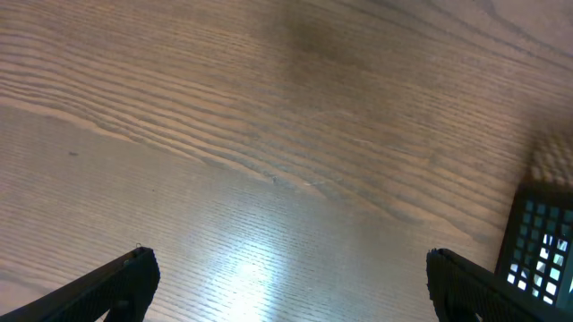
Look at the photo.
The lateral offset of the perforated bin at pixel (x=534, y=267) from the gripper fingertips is 23 cm right.
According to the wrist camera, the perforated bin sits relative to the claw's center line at 14 cm down.
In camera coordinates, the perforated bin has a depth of 27 cm.
